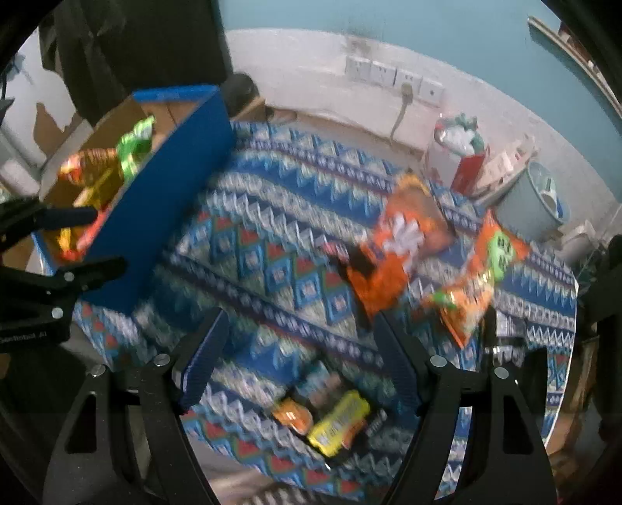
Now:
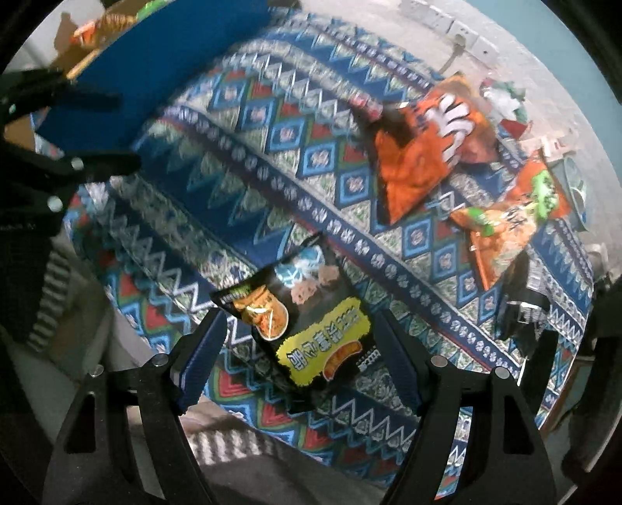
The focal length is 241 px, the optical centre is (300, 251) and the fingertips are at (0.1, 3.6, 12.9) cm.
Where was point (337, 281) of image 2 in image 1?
[339, 384]
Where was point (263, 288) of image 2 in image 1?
[289, 399]
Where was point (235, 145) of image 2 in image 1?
[241, 292]
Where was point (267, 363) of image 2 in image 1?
[303, 446]
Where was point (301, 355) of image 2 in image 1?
[326, 437]
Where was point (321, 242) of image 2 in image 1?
[323, 358]
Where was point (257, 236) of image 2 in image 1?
[276, 363]
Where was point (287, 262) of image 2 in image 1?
[302, 379]
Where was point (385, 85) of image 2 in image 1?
[349, 198]
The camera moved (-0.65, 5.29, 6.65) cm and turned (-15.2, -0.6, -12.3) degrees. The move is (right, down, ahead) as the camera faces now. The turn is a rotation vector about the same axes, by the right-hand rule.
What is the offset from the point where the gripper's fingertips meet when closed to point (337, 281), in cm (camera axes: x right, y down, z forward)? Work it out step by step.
Same point in image 1: (339, 384)
Lens distortion: too large to triangulate
Depth ≈ 15.2 cm
Right of the camera = (x - centre x) × depth / focal length = (337 - 300) × 15.2 / 241 = 2.3 cm
Down from the camera = (y - centre y) × depth / focal length = (281 - 251) × 15.2 / 241 = 1.9 cm
Offset = (right, down, depth) - fingertips = (2.3, 1.9, 15.2) - (0.1, 3.6, 12.9) = (2.2, -1.7, 2.3) cm
If I closed now, would that point be between the fingertips? no
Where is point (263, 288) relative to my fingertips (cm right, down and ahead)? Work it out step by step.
Same point in image 1: (289, 399)
Lens distortion: too large to triangulate
Depth ≈ 13.9 cm
Right of the camera = (x - centre x) × depth / focal length = (263 - 300) × 13.9 / 241 = -2.1 cm
Down from the camera = (y - centre y) × depth / focal length = (288 - 251) × 13.9 / 241 = 2.1 cm
Offset = (right, down, depth) - fingertips = (-2.1, 2.1, 13.9) - (0.1, 3.6, 12.9) = (-2.2, -1.5, 1.0) cm
If I closed now, would that point be between the fingertips? maybe
